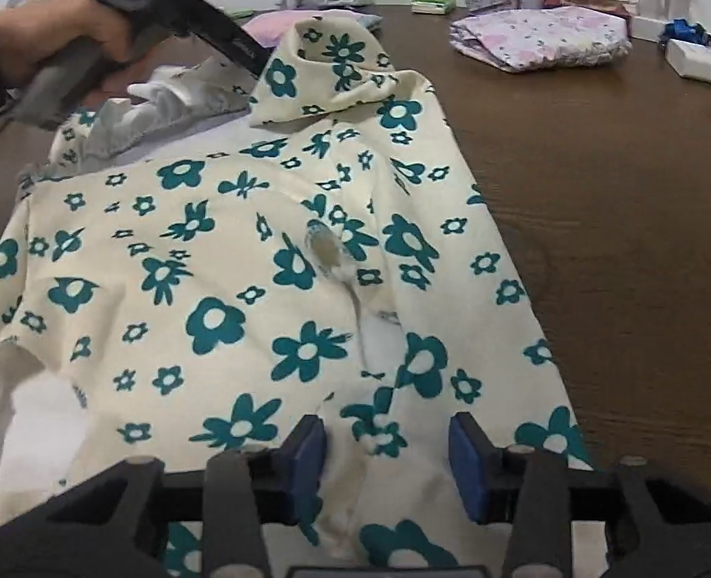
the brown table at (665, 223) observed depth: 24.8 cm.
line length the brown table at (665, 223) to the spot at (638, 102): 19.0 cm.
camera range to the spot at (666, 193): 27.0 cm.
the spot at (570, 193) behind the spot at (653, 532) (depth): 22.1 cm.
